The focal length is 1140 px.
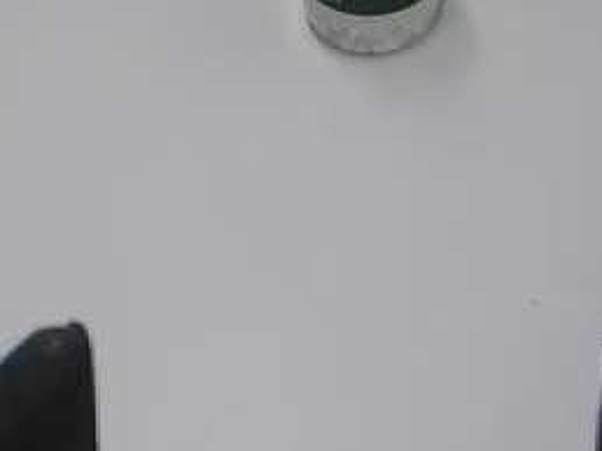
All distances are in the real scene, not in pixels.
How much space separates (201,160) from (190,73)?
0.047 meters

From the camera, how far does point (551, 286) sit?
0.407 meters

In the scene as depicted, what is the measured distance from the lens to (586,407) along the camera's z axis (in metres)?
0.380

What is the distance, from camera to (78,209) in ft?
1.436

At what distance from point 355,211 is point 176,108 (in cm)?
9.0

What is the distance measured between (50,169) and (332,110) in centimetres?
11.3

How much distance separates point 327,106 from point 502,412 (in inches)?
5.70

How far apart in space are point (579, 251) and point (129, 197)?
6.63 inches

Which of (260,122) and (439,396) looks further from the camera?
(260,122)

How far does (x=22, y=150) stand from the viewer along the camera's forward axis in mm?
456

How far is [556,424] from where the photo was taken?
1.240 feet

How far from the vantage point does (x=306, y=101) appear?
18.19 inches

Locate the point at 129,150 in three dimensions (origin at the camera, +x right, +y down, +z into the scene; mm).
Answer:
(-68, -30, 453)

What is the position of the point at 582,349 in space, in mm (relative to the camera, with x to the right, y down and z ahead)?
(95, 41, 392)

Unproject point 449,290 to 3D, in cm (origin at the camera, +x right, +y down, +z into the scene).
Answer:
(5.2, 2.3, 40.8)

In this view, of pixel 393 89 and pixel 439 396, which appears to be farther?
pixel 393 89

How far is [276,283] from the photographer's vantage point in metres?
0.413

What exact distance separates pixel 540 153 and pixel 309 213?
93 millimetres

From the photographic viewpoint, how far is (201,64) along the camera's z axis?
0.478 metres

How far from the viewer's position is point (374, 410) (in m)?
0.384
